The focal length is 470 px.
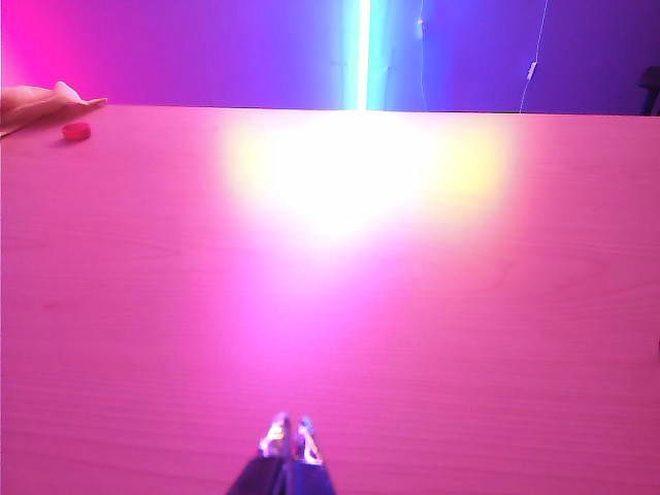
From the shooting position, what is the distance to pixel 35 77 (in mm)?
1743

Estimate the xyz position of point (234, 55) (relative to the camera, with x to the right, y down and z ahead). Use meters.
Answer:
(-0.384, -0.715, 1.735)

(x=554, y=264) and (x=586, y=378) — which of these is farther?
(x=554, y=264)

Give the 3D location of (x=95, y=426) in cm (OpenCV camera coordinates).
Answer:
(-13.1, 9.6, 25.4)

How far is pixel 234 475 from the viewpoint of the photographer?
9.03 inches

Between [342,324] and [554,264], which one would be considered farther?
[554,264]

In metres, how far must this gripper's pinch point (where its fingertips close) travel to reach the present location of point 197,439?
0.18

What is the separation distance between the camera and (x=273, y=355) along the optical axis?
0.29 meters

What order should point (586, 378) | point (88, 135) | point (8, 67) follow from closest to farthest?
point (586, 378) → point (88, 135) → point (8, 67)

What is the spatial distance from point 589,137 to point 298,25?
136.6 cm

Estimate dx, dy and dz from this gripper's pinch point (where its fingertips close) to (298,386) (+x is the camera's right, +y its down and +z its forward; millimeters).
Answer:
(-14, 42, 179)

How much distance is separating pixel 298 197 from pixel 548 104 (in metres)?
1.73

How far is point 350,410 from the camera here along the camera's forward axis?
10.22 inches

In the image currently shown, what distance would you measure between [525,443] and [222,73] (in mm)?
1785

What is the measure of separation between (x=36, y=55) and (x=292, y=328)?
189.7 centimetres

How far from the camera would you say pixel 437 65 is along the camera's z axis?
1.79 meters

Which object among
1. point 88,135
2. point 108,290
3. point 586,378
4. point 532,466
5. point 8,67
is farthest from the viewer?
point 8,67

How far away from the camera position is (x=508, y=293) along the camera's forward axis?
34.3cm

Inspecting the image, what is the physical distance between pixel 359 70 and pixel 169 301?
163.7cm

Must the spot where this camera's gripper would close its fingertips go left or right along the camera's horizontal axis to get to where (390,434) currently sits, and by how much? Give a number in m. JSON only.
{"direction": "right", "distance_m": 0.036}

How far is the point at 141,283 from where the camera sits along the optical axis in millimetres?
358

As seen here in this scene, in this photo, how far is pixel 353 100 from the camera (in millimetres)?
1858

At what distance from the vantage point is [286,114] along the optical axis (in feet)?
2.28

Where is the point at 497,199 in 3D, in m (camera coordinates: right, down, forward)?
(0.157, -0.049, 0.463)

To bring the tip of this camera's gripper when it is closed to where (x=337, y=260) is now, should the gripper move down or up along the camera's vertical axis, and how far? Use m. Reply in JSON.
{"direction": "up", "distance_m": 0.028}

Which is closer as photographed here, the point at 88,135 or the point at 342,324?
the point at 342,324

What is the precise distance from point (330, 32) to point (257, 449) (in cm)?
172.6
